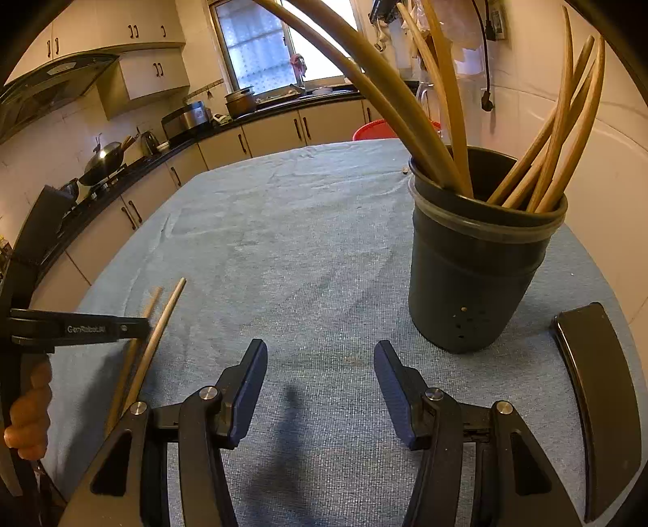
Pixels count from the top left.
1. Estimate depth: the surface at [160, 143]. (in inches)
57 inches
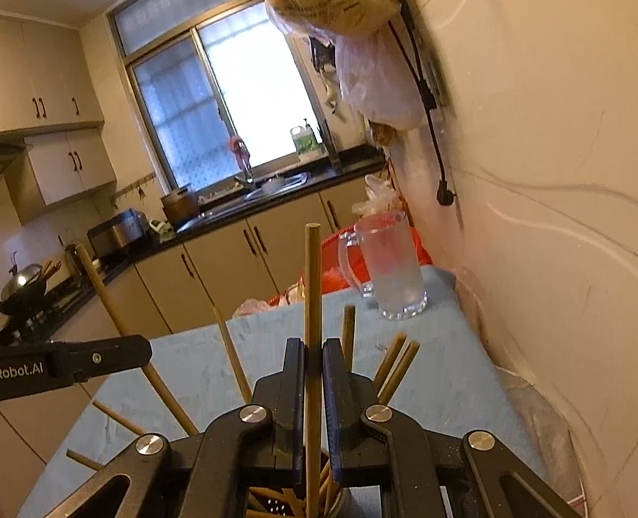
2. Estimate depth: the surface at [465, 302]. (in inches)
33 inches
